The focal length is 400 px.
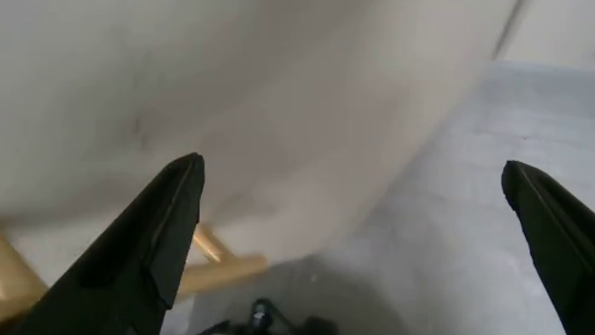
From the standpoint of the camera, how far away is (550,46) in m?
0.48

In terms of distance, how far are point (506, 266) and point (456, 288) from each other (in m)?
0.09

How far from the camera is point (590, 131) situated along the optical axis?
65.0cm

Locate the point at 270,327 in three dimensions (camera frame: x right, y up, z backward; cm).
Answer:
(-3.9, -23.1, -56.7)

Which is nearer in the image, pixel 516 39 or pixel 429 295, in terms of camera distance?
pixel 516 39

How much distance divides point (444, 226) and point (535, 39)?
354mm

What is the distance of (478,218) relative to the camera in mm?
685

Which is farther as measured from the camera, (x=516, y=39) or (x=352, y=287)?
(x=352, y=287)

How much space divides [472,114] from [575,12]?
321 mm

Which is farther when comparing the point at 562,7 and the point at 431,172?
the point at 431,172

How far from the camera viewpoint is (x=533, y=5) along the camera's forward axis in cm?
41.4

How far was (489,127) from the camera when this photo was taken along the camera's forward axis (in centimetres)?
70.4

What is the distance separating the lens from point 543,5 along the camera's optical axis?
0.41 m

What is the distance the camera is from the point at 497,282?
0.66 meters

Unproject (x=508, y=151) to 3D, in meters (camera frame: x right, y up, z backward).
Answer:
(0.383, 0.028, -0.690)

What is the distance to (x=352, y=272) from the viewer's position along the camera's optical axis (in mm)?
738

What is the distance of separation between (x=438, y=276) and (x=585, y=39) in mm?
436

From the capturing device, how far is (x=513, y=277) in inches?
25.63

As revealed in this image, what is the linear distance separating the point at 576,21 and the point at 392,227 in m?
0.44

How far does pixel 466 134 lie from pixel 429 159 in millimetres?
80

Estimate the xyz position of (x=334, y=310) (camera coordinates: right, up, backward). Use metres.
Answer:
(0.070, -0.272, -0.739)
